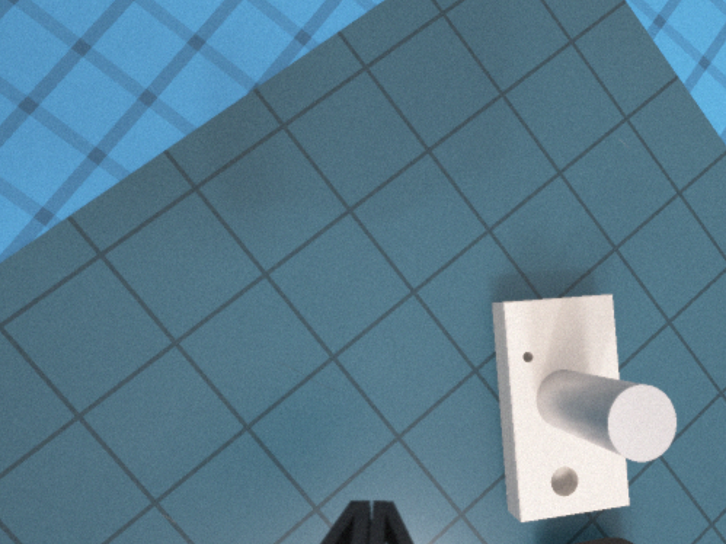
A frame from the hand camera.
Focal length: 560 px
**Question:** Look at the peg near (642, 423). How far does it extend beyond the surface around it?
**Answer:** ~5 cm

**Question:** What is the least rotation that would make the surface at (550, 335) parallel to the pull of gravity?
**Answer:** ~90 degrees

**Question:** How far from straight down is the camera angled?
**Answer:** ~8 degrees

